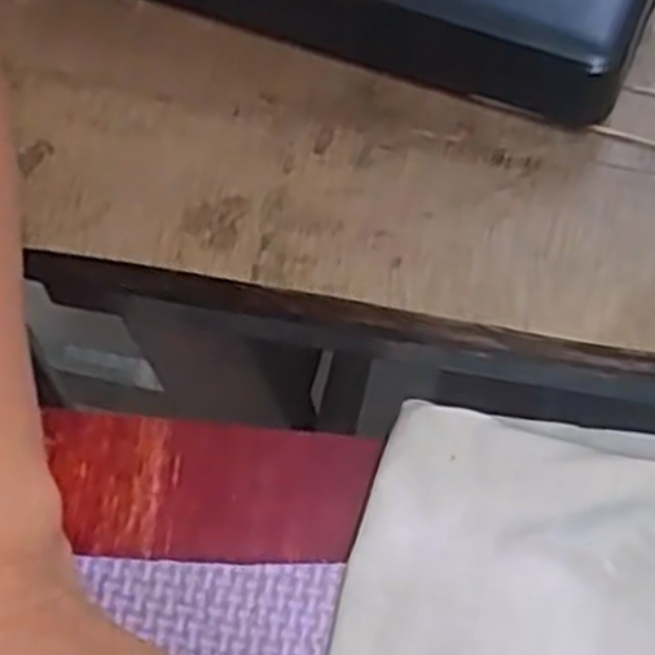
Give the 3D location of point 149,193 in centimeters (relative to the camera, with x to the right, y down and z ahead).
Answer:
(-4.3, -3.2, 26.6)

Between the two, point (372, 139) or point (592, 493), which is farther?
point (372, 139)

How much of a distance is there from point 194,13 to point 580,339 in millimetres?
142

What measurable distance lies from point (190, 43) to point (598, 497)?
16.4cm

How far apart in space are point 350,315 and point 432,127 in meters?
0.058

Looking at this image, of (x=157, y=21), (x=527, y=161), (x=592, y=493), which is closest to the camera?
(x=592, y=493)

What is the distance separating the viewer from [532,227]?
25.7 centimetres

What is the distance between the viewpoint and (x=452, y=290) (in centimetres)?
24.6

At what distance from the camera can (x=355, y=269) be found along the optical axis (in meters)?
0.252

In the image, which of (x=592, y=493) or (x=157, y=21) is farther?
(x=157, y=21)

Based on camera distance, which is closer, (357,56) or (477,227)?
(477,227)

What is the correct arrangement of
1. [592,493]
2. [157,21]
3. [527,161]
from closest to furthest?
[592,493] < [527,161] < [157,21]

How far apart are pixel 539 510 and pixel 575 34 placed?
11.8 centimetres

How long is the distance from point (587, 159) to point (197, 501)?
13.3 cm

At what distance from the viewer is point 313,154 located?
27.0 centimetres

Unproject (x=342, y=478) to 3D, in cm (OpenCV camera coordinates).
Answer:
(0.4, 3.8, 25.9)

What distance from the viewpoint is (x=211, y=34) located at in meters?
0.295

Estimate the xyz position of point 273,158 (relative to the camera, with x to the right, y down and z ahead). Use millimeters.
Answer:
(-13, -42, 269)

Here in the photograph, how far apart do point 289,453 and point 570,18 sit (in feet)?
0.425

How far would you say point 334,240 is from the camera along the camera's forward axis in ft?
0.842

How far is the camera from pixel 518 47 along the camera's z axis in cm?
25.6

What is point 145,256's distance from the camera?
25.6cm

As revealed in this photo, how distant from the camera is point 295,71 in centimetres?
28.5
